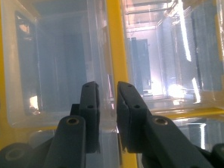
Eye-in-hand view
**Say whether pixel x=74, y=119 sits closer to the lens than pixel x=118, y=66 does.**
Yes

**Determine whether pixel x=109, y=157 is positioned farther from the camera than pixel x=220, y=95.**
No

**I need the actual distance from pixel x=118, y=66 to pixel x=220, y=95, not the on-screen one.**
90 mm

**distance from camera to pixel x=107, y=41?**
117 mm

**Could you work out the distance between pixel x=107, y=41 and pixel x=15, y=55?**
80 mm

